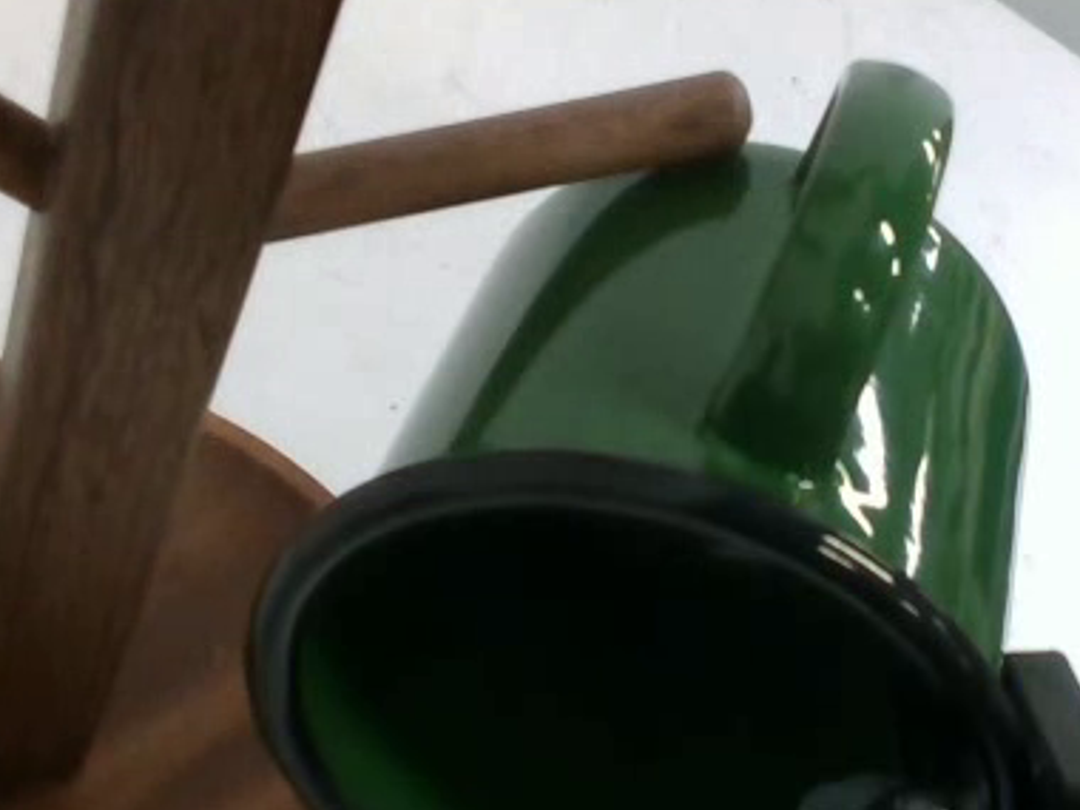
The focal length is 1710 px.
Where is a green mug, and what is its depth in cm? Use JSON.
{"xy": [669, 569], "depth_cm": 22.6}
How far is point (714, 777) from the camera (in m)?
0.225
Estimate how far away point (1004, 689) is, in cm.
18.8
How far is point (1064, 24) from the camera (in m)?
0.965
